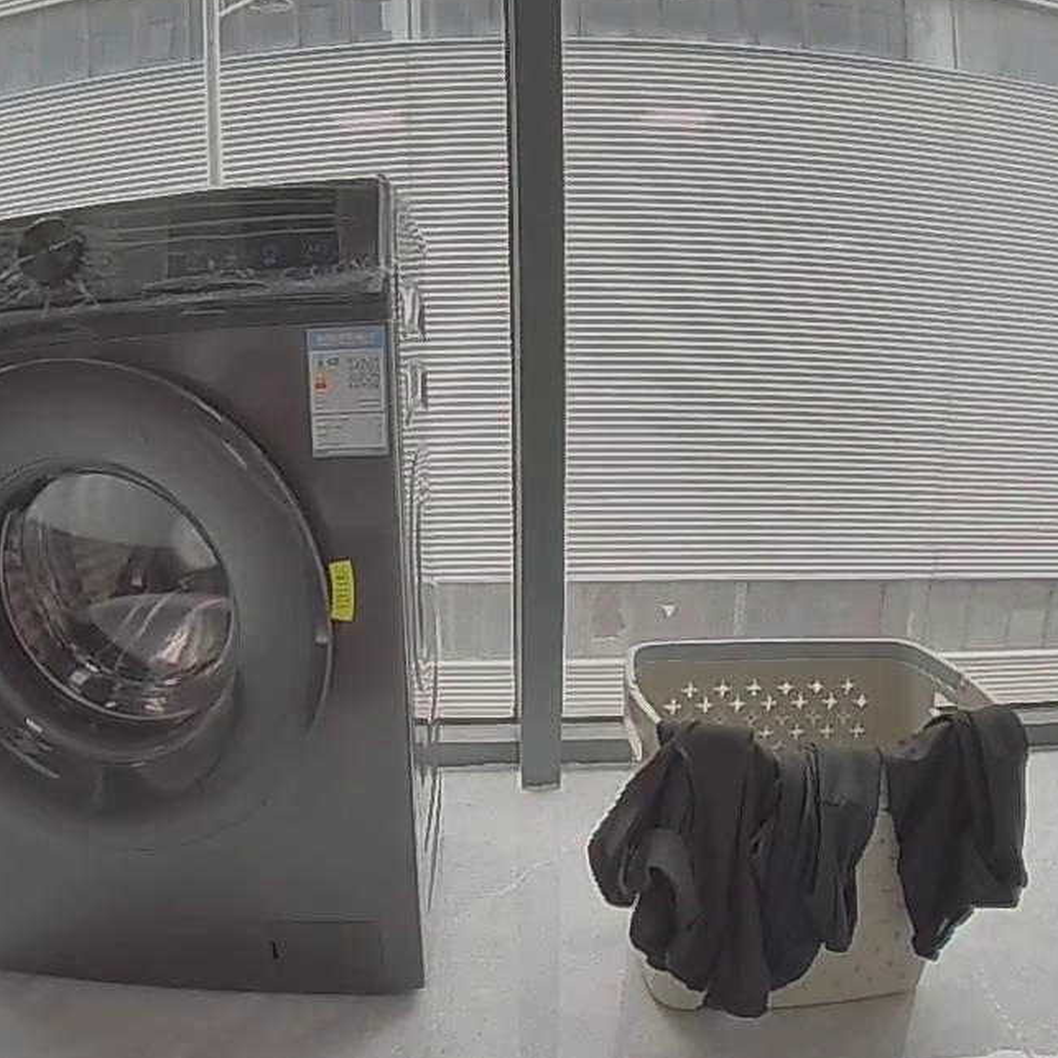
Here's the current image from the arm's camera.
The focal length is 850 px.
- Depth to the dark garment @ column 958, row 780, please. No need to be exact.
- 74 cm
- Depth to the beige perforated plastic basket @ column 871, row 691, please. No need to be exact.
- 99 cm
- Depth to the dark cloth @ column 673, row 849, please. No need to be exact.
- 72 cm
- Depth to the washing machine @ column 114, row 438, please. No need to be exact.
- 72 cm
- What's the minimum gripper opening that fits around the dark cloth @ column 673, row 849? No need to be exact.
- 15 cm
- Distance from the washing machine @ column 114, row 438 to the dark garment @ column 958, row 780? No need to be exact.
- 84 cm
